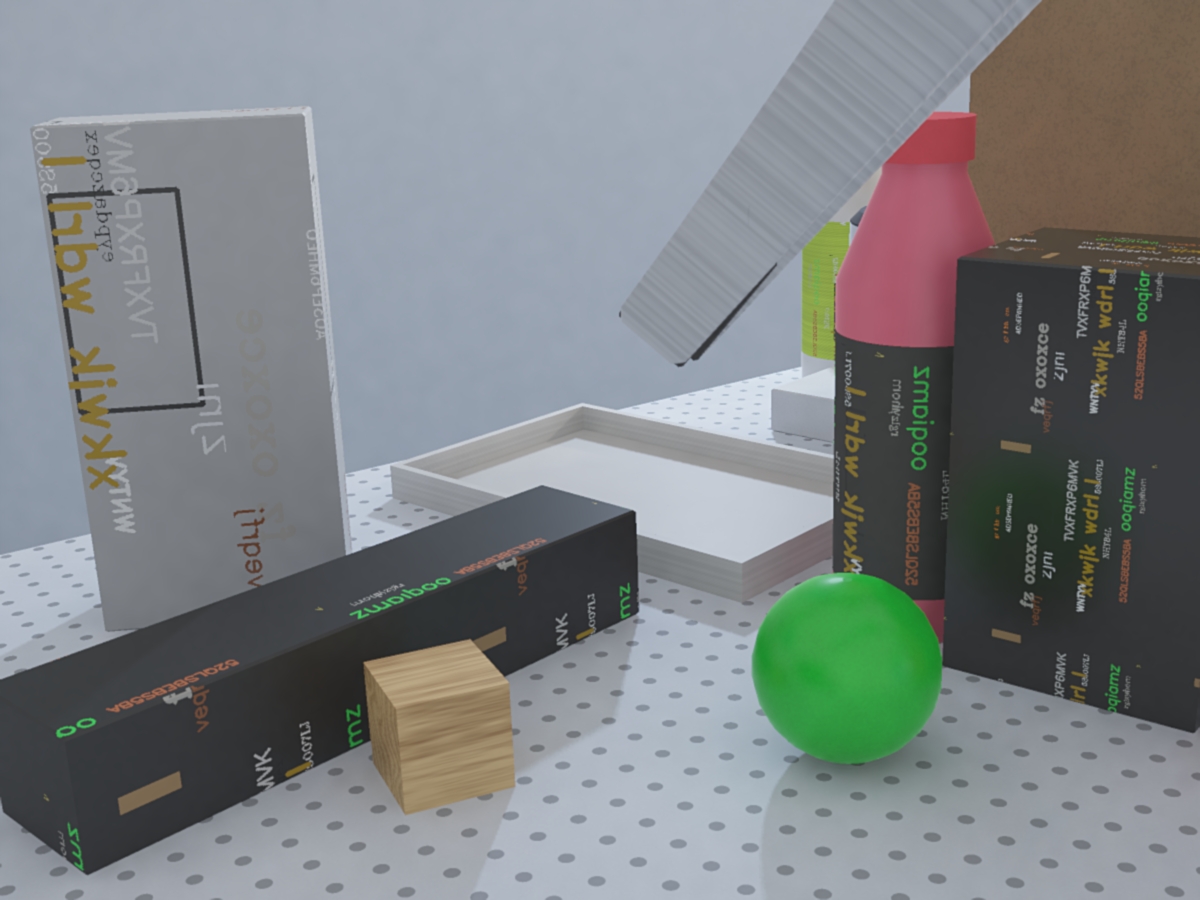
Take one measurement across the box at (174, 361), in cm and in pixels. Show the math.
Physical size ~ 8.6 cm
Endpoints: (67, 378), (332, 338)
Size in the image = sqrt((332 - 67)**2 + (378 - 338)**2) = 268 px
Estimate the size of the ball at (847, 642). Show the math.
Physical size ~ 5.0 cm
Endpoints: (847, 573), (847, 763)
Size in the image = 763 - 573 = 190 px
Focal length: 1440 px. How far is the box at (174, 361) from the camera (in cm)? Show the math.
Distance from the camera = focal length * physical size / size in the image = 1440 * 8.6 / 268 = 46.2 cm
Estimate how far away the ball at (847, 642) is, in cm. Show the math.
Distance from the camera = focal length * physical size / size in the image = 1440 * 5.0 / 190 = 37.9 cm
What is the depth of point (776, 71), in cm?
277.0
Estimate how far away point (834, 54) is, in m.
0.232
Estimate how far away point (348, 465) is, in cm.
295.6
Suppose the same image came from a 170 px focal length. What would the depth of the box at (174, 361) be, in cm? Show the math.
Distance from the camera = focal length * physical size / size in the image = 170 * 8.6 / 268 = 5.5 cm
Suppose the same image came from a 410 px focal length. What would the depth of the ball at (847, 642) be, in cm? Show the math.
Distance from the camera = focal length * physical size / size in the image = 410 * 5.0 / 190 = 10.8 cm
